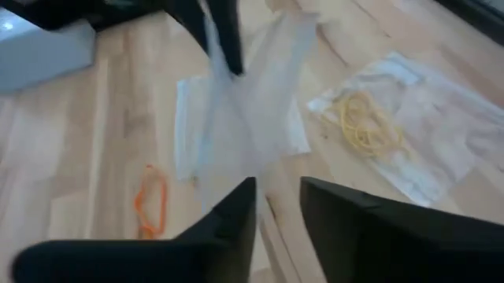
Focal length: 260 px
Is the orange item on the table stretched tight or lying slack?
Lying slack
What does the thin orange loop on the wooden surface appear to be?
A rubber band
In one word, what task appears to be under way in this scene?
Bagging
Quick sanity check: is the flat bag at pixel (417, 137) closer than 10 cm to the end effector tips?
no
